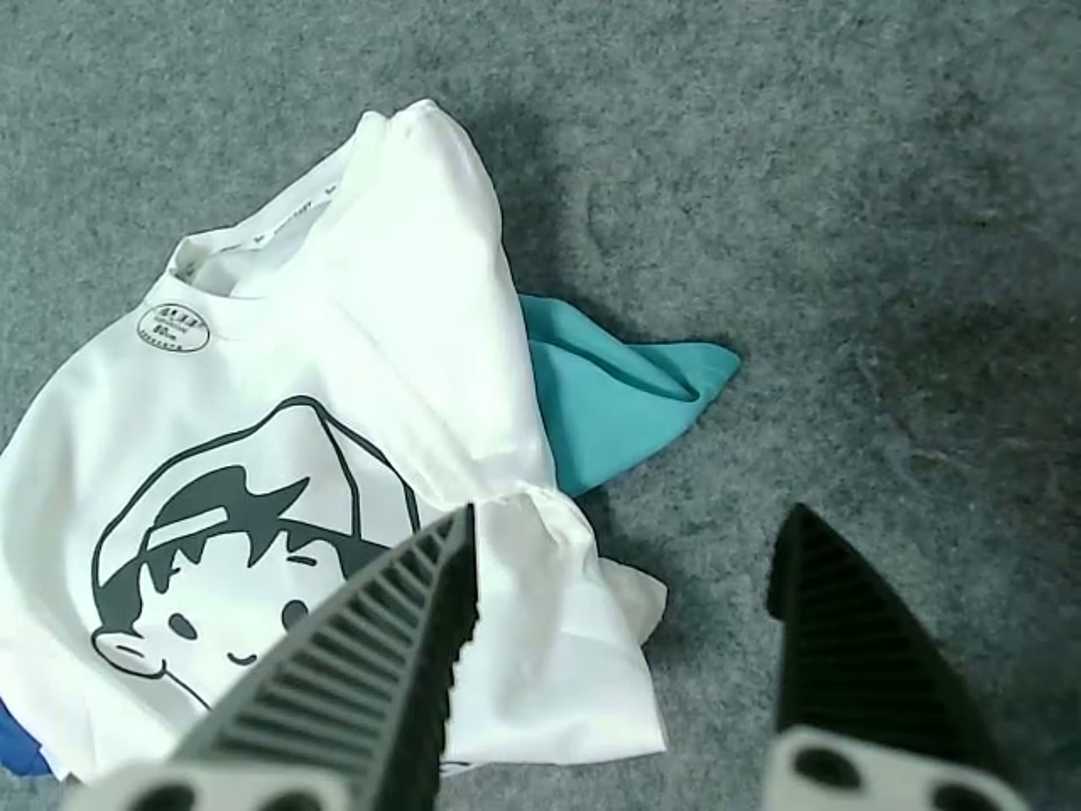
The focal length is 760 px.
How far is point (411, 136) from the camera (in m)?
0.276
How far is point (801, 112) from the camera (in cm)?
29.1
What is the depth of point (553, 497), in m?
0.271
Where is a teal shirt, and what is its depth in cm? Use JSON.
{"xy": [617, 402], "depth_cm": 27.8}
